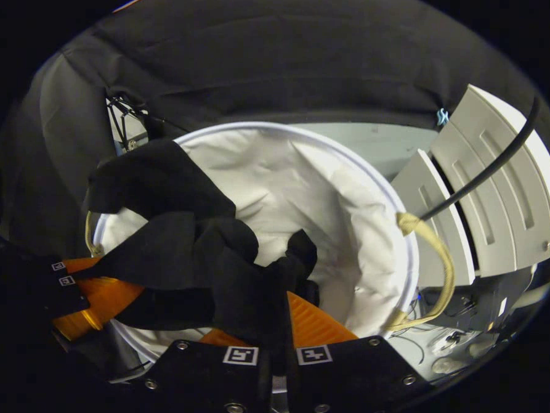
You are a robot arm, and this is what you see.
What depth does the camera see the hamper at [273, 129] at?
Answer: 10.4 inches
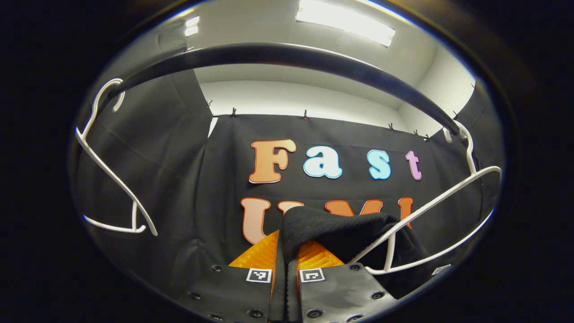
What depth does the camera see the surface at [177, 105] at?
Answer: 20.3 inches
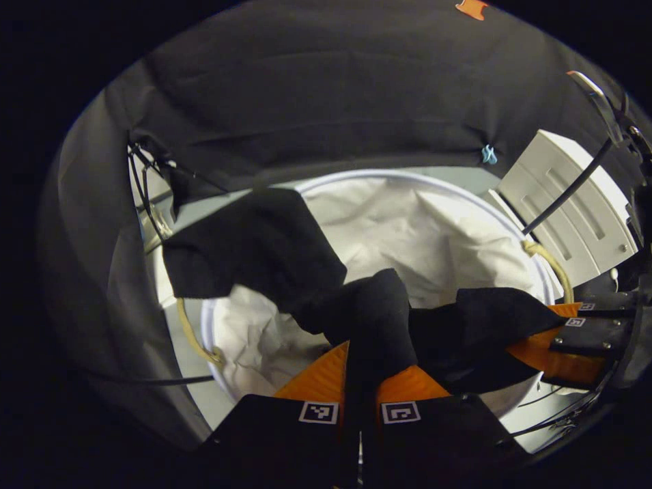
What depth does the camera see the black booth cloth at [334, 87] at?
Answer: 20.6 inches
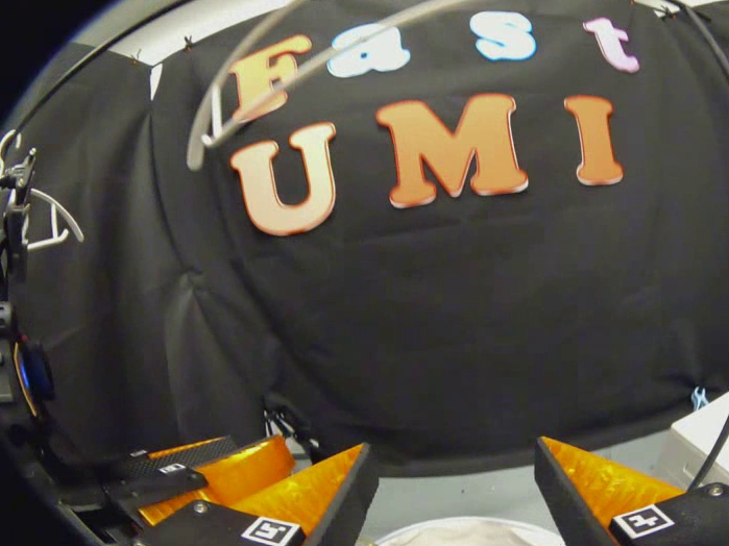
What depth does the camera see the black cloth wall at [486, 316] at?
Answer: 35.4 inches
